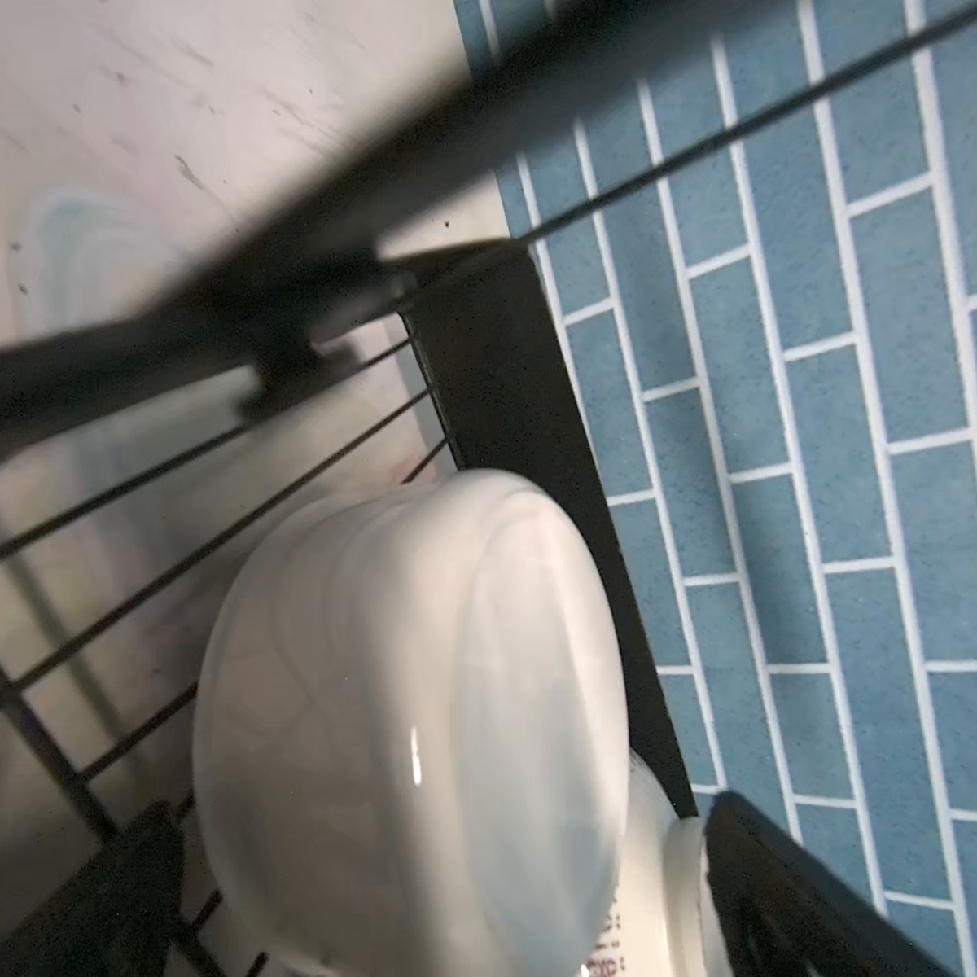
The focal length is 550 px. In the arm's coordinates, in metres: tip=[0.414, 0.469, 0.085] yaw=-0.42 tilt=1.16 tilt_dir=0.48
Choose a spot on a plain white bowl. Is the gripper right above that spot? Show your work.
Plain white bowl: at (402, 703)
Where the gripper would land: (429, 826)
Gap right in the image ~ -0.014 m
Gap up in the image ~ 0.019 m
Image right, in the arm's axes = (cos(yaw), sin(yaw)) = (cos(-0.42), sin(-0.42)) = (0.913, -0.408)
Image up, in the arm's axes = (-sin(yaw), cos(yaw)) = (0.408, 0.913)
Move = gap right * image right + gap up * image up = -0.014 * (0.913, -0.408) + 0.019 * (0.408, 0.913) = (-0.005, 0.023) m
Goal = tip + move = (0.414, 0.469) + (-0.005, 0.023) = (0.409, 0.492) m
Distance to move = sqrt((-0.005)**2 + 0.023**2) = 0.024 m
Lined up (within 0.02 m)? 0.024 >= 0.02, so no
